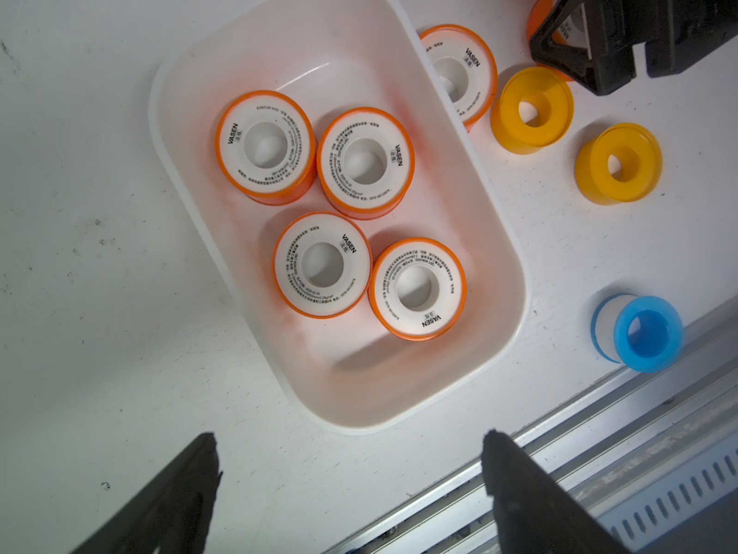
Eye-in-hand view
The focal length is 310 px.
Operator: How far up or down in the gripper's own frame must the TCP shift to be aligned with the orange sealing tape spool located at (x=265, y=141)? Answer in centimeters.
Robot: 6.6 centimeters up
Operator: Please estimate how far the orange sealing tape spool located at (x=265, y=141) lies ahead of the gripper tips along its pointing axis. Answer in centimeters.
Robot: 18.6 centimeters
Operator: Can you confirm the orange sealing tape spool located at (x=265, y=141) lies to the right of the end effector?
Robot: no
